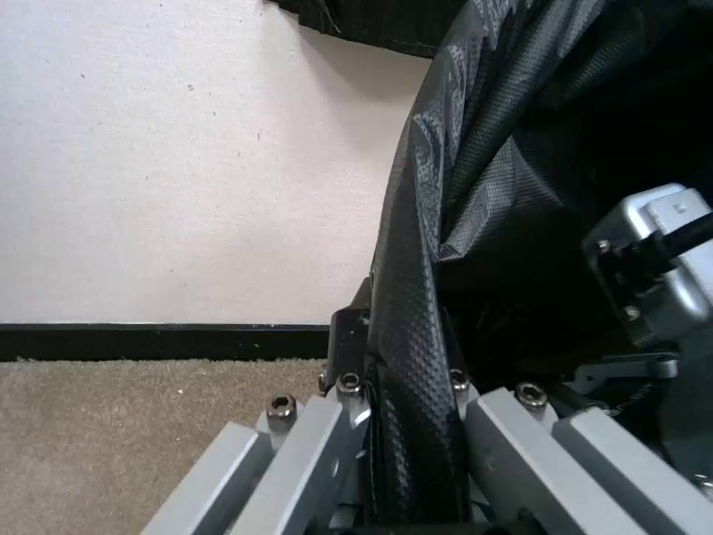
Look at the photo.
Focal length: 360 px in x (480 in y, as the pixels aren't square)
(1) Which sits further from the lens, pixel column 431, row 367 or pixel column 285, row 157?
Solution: pixel column 285, row 157
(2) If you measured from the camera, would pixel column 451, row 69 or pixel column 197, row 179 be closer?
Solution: pixel column 451, row 69
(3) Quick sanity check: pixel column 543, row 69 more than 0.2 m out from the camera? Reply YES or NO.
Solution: NO
